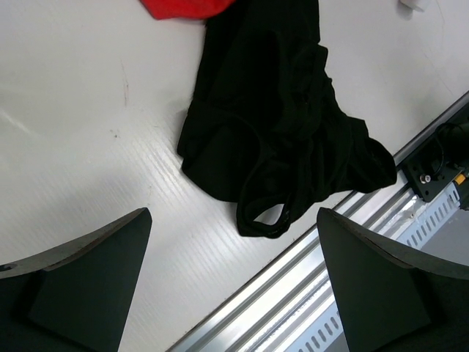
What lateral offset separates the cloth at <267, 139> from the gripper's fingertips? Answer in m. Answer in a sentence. The lateral offset of the cloth at <267, 139> from the gripper fingertips is 0.031 m to the right.
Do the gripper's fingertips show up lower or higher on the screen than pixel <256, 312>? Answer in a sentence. In the picture, the gripper's fingertips appear higher than pixel <256, 312>.
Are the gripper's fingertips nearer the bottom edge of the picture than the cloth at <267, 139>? Yes.
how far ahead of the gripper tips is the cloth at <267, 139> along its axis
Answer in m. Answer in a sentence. Counting only the direction the gripper points, the cloth at <267, 139> is ahead of the jaw tips by 0.118 m.
